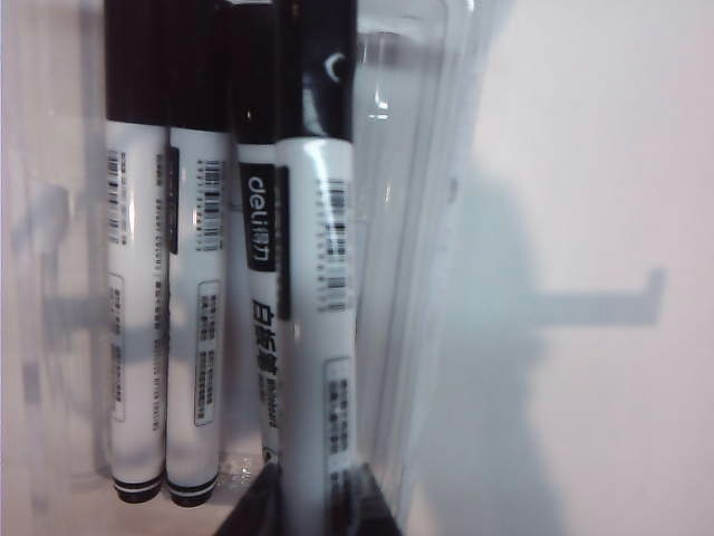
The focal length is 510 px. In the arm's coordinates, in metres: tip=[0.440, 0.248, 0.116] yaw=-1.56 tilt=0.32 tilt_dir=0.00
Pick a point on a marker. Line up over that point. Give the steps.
Marker: pixel (135, 80)
Going straight down, the gripper lands at: (316, 464)
Offset right in the image ~ -0.047 m
Offset up in the image ~ 0.073 m
Image right, in the arm's axes = (cos(yaw), sin(yaw)) = (cos(-1.56), sin(-1.56)) = (0.011, -1.000)
Image up, in the arm's axes = (-sin(yaw), cos(yaw)) = (1.000, 0.011)
Move = offset right * image right + offset up * image up = -0.047 * (0.011, -1.000) + 0.073 * (1.000, 0.011) = (0.072, 0.048) m
New position = tip + move = (0.440, 0.248) + (0.072, 0.048) = (0.512, 0.296) m
Distance to move = sqrt(0.072**2 + 0.048**2) = 0.087 m
Lined up already (within 0.02 m)? 0.087 >= 0.02, so no
